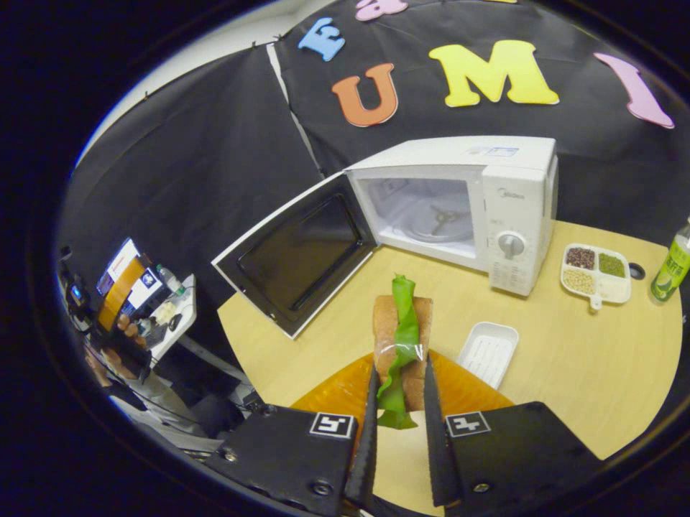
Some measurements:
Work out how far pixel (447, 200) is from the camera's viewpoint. Somewhere near 24.2 inches.
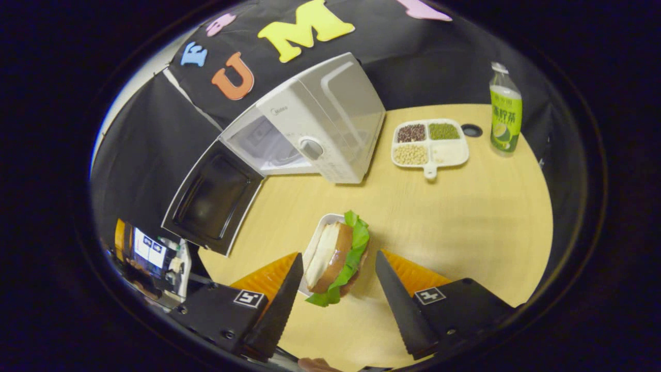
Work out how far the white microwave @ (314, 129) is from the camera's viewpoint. Somewhere near 8.6 inches.
